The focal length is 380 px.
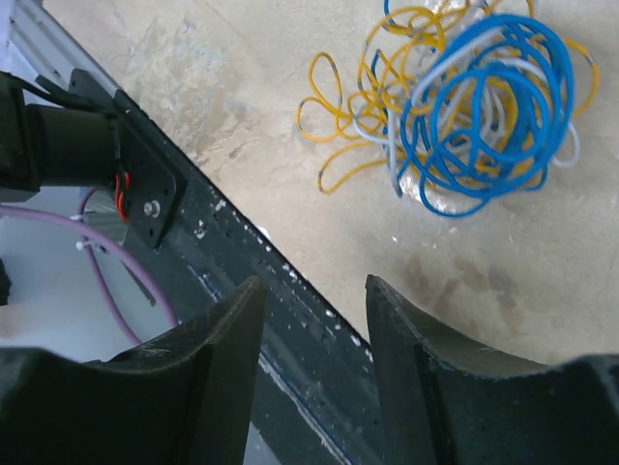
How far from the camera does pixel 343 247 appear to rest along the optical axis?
0.697 ft

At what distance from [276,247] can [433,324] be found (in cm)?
16.0

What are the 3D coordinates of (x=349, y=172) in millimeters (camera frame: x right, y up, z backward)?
(17, 35, -206)

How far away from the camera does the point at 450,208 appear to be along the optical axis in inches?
6.91

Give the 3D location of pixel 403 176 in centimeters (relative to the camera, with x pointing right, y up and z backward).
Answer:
(4.3, 3.0, -18.8)

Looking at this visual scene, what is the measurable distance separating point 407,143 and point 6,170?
0.251 meters

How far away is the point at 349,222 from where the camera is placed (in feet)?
0.685

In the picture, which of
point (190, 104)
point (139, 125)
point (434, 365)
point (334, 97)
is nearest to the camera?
point (434, 365)

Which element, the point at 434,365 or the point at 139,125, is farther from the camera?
the point at 139,125

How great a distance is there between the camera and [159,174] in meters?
0.294

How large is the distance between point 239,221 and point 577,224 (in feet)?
0.622

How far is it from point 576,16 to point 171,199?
0.851ft

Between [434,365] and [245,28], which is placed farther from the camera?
[245,28]

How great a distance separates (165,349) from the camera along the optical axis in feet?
0.248

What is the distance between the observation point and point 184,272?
0.295 metres

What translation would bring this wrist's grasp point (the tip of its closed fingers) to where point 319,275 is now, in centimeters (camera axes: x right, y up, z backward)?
(0.3, -0.4, -7.5)

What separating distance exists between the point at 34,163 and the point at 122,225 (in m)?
0.104

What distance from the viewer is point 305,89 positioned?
0.217m

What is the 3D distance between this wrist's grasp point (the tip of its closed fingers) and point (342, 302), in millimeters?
72

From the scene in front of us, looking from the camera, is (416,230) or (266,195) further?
(266,195)

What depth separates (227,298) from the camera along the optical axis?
0.379ft

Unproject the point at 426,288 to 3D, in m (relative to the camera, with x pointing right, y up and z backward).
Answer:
(0.053, -0.024, -0.187)

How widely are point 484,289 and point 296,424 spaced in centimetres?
14.6

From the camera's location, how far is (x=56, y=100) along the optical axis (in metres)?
0.299

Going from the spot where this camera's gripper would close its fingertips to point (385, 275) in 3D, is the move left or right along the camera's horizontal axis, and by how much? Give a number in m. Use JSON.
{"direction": "right", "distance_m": 0.037}

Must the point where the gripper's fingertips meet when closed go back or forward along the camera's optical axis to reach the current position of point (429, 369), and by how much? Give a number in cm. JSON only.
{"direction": "back", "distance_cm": 8.4}

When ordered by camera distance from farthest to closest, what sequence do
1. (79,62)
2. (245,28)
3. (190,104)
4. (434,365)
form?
(79,62), (190,104), (245,28), (434,365)
